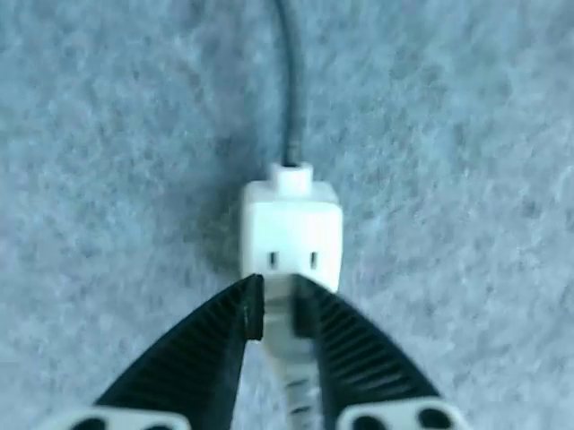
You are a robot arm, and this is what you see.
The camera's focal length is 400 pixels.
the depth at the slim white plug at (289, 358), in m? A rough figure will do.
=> Approximately 0.13 m.
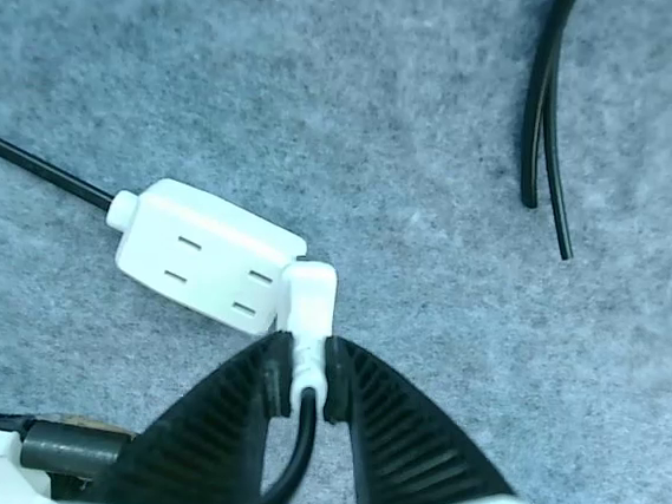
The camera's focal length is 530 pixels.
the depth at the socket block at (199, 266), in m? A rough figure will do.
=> Approximately 0.15 m.
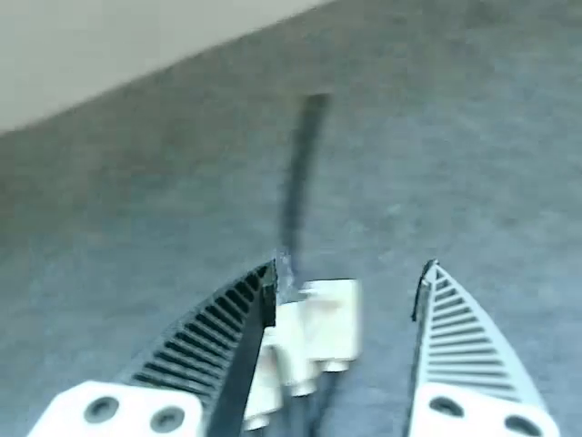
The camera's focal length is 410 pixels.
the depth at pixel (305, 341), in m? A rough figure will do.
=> Approximately 0.26 m.
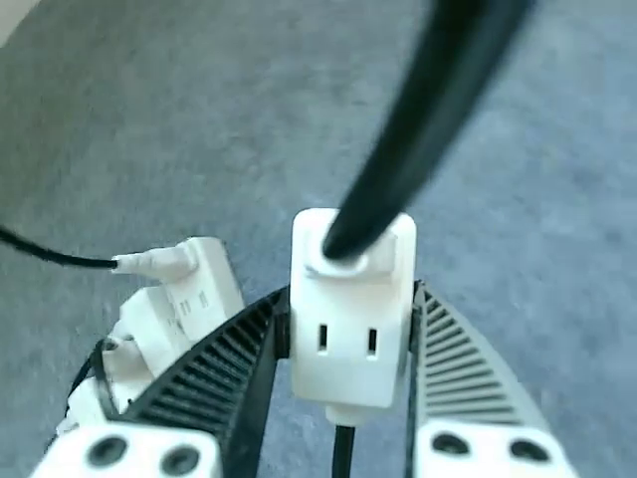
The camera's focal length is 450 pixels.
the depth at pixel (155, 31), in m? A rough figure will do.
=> Approximately 0.27 m.
